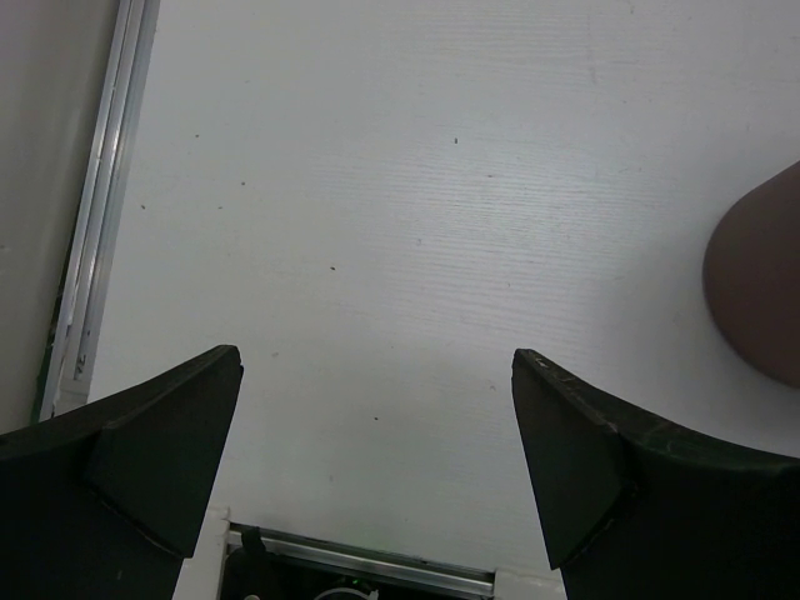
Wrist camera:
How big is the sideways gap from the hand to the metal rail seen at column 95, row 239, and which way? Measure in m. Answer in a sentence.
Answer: Compared with the fingertips, the metal rail seen at column 95, row 239 sits off to the side by 0.256 meters to the left.
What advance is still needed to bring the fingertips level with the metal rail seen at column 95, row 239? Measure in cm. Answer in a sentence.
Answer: Ignoring sideways offset, the metal rail seen at column 95, row 239 is ahead of the fingertips along the gripper's axis by 23.2 centimeters.
